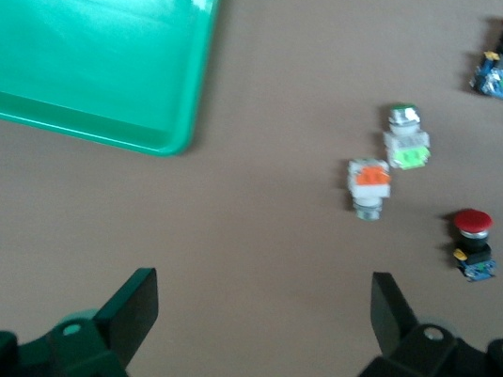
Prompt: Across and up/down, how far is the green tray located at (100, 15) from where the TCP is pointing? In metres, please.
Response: Left: 0.169 metres / up: 0.179 metres

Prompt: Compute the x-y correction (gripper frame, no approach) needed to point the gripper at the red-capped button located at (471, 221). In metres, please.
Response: Right: 0.214 metres / down: 0.032 metres

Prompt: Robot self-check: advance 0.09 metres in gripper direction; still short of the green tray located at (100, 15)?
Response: Yes

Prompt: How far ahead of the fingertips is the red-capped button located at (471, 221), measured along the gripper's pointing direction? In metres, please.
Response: 0.236 metres

